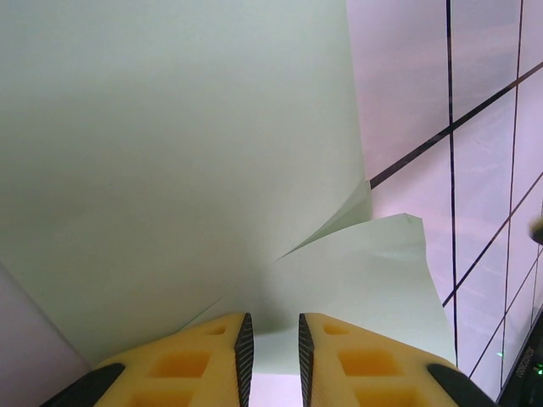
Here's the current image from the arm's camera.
Query: Which is farther from the spot the photo was taken from, the sheet located at (170, 170) or the point at (352, 105)?
Result: point at (352, 105)
Query: Would the point at (428, 241) be more than 40 cm from the camera in this shot? (yes/no)
Result: no
Query: Work out how far the point at (491, 252) is from the sheet located at (170, 170). In centimetres, please.
Result: 25.0
Query: the point at (115, 231) or the point at (491, 252) nearer to camera
Result: point at (115, 231)
Query: If I'm looking through this camera, how far away is the point at (164, 181) (centimetres)?
Result: 7.3
